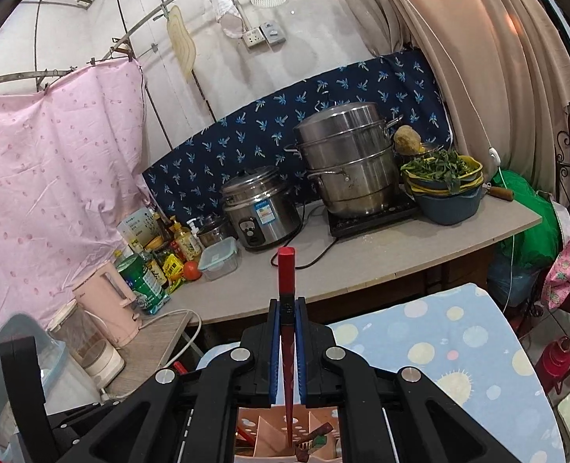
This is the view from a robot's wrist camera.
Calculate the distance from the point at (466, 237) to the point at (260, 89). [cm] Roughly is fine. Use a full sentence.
The estimated distance from the point at (260, 89) to the point at (466, 237) is 100 cm.
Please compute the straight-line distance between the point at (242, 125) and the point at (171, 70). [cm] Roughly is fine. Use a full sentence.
Going straight from the point at (242, 125) to the point at (171, 70) covers 56 cm.
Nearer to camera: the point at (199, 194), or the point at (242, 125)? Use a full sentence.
For the point at (199, 194) versus the point at (242, 125), closer to the camera is the point at (242, 125).
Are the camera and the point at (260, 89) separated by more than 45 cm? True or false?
true
